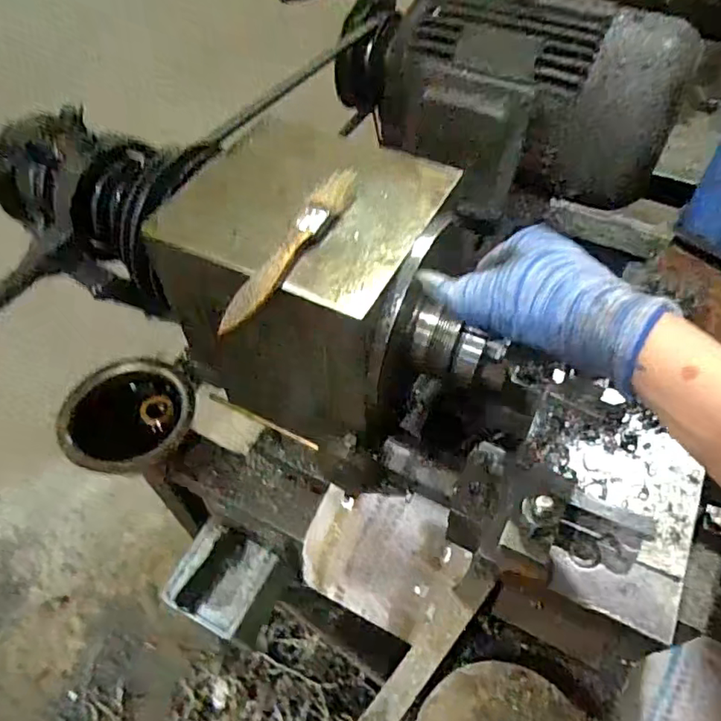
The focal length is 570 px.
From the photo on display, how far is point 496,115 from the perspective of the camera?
1.757 feet

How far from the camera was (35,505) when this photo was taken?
1367 millimetres

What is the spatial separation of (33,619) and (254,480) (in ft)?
3.054

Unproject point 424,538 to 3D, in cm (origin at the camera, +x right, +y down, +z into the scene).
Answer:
(5.9, 16.5, 52.4)

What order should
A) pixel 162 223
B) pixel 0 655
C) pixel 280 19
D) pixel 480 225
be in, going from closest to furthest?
pixel 162 223, pixel 480 225, pixel 280 19, pixel 0 655

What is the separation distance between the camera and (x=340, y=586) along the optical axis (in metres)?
0.553

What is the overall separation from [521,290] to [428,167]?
0.531 feet

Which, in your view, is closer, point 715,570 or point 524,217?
point 715,570

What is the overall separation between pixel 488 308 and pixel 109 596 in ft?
4.073

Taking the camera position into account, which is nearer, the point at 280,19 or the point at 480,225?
the point at 480,225

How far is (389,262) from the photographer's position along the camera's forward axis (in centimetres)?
35.9

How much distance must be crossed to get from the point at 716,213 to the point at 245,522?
54.0 centimetres

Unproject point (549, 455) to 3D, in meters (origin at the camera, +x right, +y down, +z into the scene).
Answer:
(0.127, 0.064, 0.383)

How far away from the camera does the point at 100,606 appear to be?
48.15 inches

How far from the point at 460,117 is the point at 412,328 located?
27.3 centimetres

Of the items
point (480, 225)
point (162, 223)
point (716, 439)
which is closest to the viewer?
point (716, 439)

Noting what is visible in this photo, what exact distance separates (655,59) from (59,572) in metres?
1.410

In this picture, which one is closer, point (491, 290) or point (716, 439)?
point (716, 439)

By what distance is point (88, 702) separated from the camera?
1.099 m

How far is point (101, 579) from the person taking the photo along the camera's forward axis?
1250mm

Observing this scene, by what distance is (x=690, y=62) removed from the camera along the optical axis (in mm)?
555

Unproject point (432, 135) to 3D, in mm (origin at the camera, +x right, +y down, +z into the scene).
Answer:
(72, -226, 572)

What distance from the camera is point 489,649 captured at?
36.5cm
